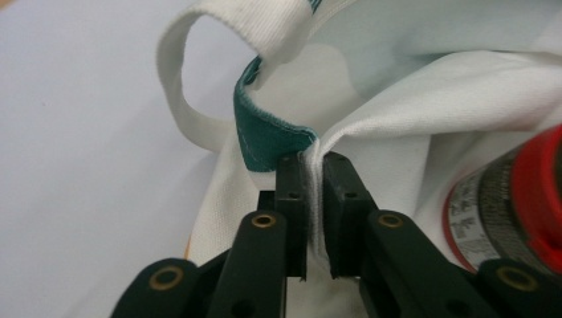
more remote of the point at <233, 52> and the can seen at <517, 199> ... The point at <233, 52>.
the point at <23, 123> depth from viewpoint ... 200 mm.
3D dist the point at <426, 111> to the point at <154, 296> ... 93 mm.
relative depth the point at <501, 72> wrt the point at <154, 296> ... 58 mm.
